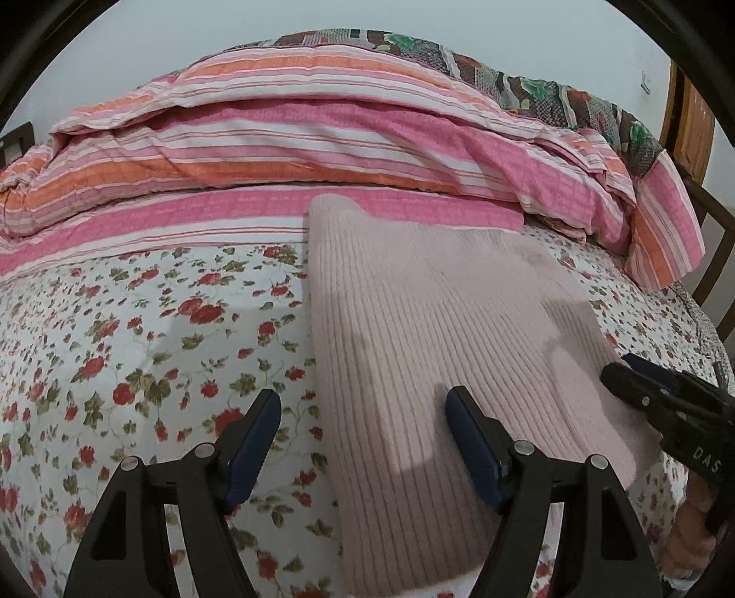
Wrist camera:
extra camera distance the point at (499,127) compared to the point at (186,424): 16.2cm.
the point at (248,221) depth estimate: 27.1cm.
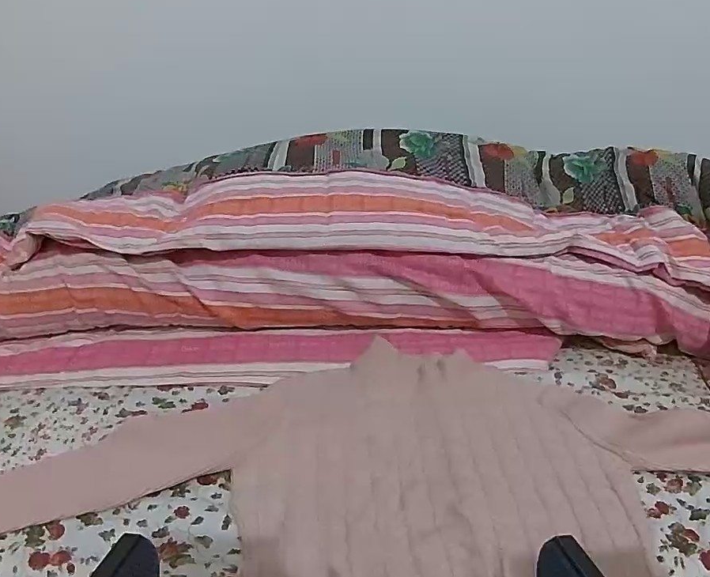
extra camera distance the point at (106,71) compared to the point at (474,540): 47.6cm.
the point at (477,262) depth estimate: 63.3cm.
